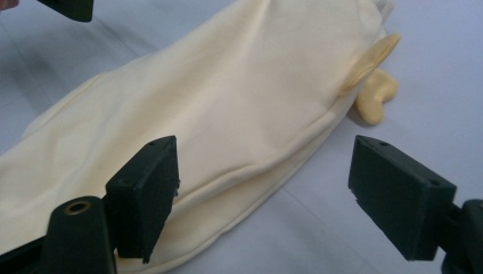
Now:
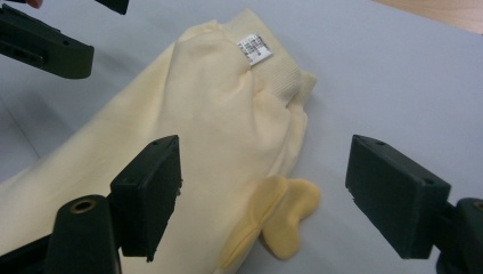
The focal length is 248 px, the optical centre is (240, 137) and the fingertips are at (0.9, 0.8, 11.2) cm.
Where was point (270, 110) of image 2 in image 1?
[367, 8]
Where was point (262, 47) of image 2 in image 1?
out of view
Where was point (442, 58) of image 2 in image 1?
out of view
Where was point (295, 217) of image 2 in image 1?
[379, 97]
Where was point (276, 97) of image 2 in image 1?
[371, 3]
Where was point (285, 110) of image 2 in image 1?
[378, 12]
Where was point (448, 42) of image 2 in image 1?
out of view
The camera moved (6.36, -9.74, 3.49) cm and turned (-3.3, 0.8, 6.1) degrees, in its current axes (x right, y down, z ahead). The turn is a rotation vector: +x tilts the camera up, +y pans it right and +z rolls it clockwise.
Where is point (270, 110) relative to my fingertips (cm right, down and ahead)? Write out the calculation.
Same point in image 1: (367, 8)
Lens distortion: small
With the camera's turn undone = (367, 8) rotated by (3.3, -0.8, -6.1) degrees = (351, -23)
Shift in y = -23 - 110 = -133 px
Pixels from centre = -23 - 137 = -160 px
Depth = (focal length * move down - pixels from centre * move ahead) / shift = (248 * (-9.74) - (-160) * 3.49) / (-133) = (-2415.52 - (-558.4)) / (-133) = -1857.12 / (-133) = 14.0 cm
Right of the camera = (x - centre x) * depth / focal length = (270 - 240) * 14.0 / 248 = 1.7 cm
Down from the camera = (y - centre y) * depth / focal length = (110 - 137) * 14.0 / 248 = -1.5 cm
Offset = (right, down, depth) - fingertips = (1.7, -1.5, 14.0) - (0.9, 0.8, 11.2) = (0.8, -2.3, 2.8) cm
Between the fingers? no
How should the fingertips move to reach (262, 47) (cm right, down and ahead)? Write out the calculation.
Same point in image 1: out of view, so can't triangulate
Depth by eye ≈ 15.4 cm
Right of the camera = (x - centre x) * depth / focal length = (262 - 240) * 15.4 / 248 = 1.4 cm
Down from the camera = (y - centre y) * depth / focal length = (47 - 137) * 15.4 / 248 = -5.6 cm
Offset = (right, down, depth) - fingertips = (1.4, -5.6, 15.4) - (0.9, 0.8, 11.2) = (0.5, -6.4, 4.2) cm
Between the fingers? no
